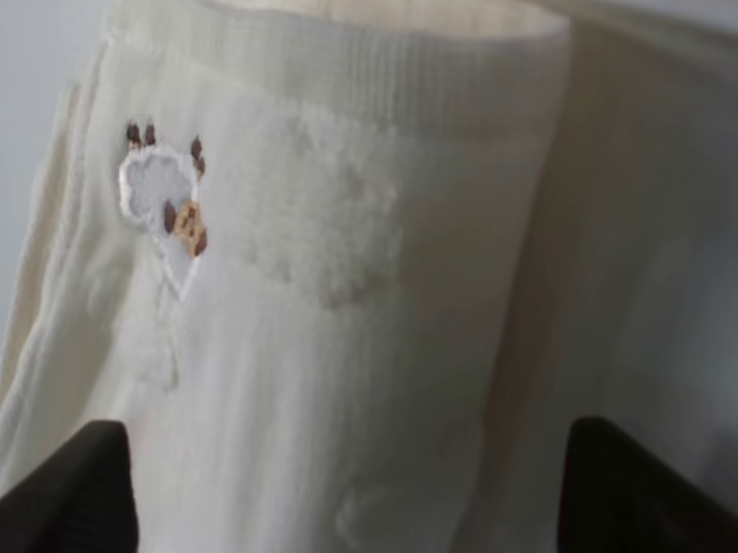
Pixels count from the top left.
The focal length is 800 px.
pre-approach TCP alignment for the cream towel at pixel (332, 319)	0.1cm to the left / 1.9cm up
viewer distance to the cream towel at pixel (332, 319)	11.5cm
